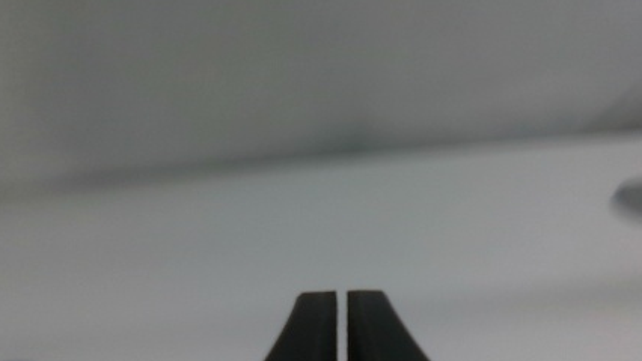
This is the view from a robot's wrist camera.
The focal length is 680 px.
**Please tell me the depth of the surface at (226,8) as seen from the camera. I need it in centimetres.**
54cm

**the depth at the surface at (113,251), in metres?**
0.50m

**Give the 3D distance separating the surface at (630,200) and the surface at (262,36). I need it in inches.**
12in

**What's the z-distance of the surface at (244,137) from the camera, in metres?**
0.60m

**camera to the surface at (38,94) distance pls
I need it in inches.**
23in

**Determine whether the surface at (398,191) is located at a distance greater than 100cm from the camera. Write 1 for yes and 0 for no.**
0

